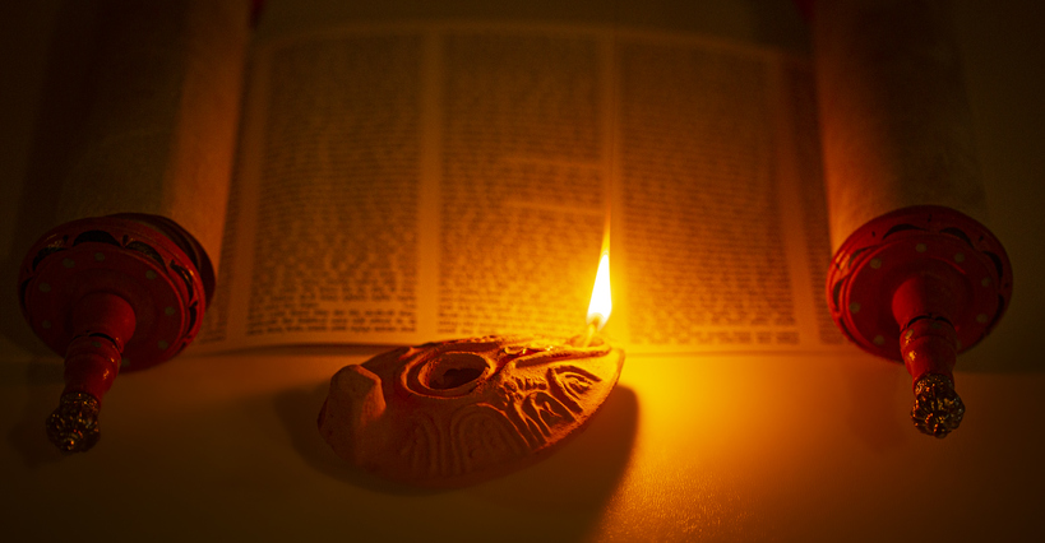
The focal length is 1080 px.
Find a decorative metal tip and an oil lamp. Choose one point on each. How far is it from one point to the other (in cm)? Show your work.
Decorative metal tip: at (937, 405), depth ≈ 32.6 cm
Oil lamp: at (471, 402), depth ≈ 33.4 cm
Gap across the image ≈ 14.1 cm
Depth gap = 33.4 − 32.6 = 0.8 cm
Distance = √(gap across the image² + depth gap²) = √(14.1² + 0.8²) = 14.1 cm
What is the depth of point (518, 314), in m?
0.410
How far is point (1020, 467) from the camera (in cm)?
35.4
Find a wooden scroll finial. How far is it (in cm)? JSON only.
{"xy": [110, 307], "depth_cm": 35.7}
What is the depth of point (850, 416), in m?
0.375
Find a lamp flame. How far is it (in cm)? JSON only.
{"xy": [601, 293], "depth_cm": 38.1}
